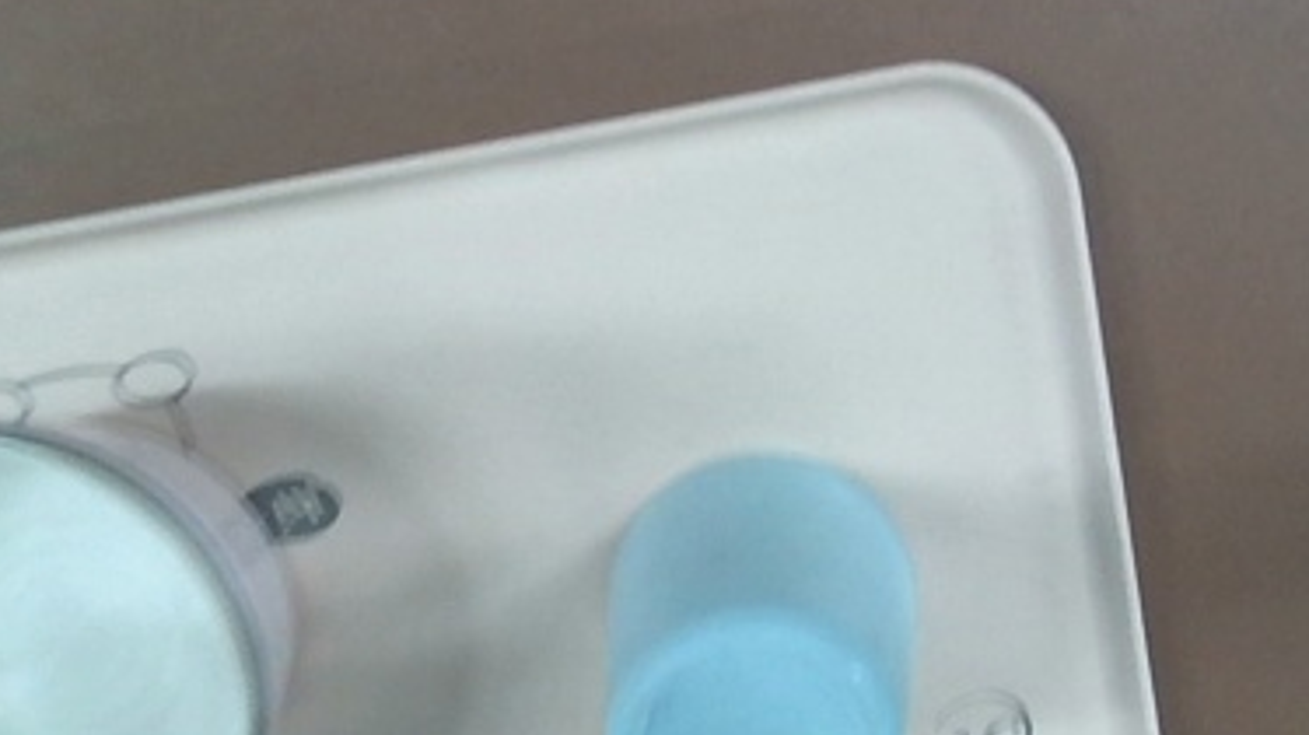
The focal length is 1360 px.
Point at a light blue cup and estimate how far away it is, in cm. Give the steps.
Pixel: (768, 589)
Opposite edges: (612, 664), (909, 672)
Size in pixels = √((909 - 612)² + (672 - 664)²) = 297 px
Real size ≈ 6.0 cm
Depth = focal length · real size / size in pixels = 1360 · 6.0 / 297 = 27.5 cm
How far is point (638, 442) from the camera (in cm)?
32.9
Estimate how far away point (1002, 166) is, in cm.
31.9
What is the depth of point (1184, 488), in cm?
33.4
